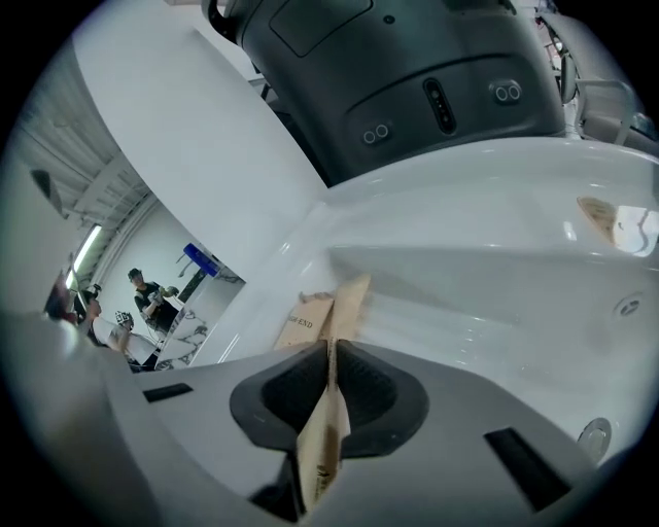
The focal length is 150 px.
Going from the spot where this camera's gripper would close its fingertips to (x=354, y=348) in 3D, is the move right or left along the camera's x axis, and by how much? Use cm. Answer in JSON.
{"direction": "right", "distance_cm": 2.2}

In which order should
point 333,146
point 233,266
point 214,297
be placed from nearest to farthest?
point 233,266 < point 333,146 < point 214,297

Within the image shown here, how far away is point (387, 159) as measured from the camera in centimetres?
24.0

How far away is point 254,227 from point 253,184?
0.068 metres

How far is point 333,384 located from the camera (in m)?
0.098

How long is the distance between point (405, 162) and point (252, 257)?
23.8 cm

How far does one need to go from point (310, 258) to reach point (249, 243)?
103mm

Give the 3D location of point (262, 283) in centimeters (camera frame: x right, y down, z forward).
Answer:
(-9.0, 2.3, 18.9)

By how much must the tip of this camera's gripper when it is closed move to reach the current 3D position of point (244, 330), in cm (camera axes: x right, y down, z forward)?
(-9.8, 2.5, 5.7)

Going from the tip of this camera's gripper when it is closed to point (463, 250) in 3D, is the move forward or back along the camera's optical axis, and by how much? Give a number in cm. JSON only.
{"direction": "back", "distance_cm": 2.3}

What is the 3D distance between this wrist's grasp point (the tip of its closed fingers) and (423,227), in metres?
0.115

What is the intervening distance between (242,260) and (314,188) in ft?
0.616

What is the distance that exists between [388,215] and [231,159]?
0.234 meters

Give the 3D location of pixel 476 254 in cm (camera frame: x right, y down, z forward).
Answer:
(9.1, -0.7, 7.8)

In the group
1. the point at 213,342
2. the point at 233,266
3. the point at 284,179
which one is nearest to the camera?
the point at 213,342

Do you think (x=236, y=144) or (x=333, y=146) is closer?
(x=236, y=144)

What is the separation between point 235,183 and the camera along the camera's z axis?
0.623 feet

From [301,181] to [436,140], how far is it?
0.794 feet

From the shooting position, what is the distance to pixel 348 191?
0.670 feet

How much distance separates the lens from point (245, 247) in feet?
0.697

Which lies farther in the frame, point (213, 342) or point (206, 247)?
point (206, 247)

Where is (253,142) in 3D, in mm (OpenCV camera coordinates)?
(-126, -198, 195)

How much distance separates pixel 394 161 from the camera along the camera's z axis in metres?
0.237

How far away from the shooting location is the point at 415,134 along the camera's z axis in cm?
18.8

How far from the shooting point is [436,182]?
121mm

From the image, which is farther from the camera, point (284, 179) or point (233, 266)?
point (284, 179)

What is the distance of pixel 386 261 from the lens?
134 mm
